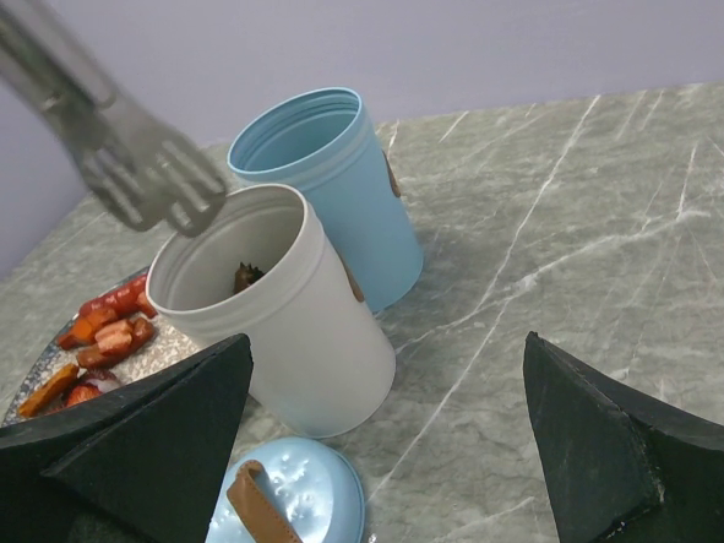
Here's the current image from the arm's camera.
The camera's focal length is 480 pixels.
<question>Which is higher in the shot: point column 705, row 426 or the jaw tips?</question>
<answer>The jaw tips.</answer>
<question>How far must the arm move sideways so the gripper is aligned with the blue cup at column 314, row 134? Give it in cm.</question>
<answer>6.9 centimeters left.</answer>
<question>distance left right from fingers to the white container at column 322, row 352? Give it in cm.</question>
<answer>4.4 centimeters left.</answer>
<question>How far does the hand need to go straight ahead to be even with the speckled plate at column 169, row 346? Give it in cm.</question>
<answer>16.8 centimeters.</answer>
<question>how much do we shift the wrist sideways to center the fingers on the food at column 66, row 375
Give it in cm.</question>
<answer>30.4 centimeters left.</answer>
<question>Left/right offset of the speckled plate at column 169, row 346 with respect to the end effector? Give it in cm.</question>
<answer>21.8 centimeters left.</answer>
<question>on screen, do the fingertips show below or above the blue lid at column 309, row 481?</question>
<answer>Above.</answer>
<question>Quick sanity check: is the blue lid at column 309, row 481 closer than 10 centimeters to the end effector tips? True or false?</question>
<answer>False.</answer>
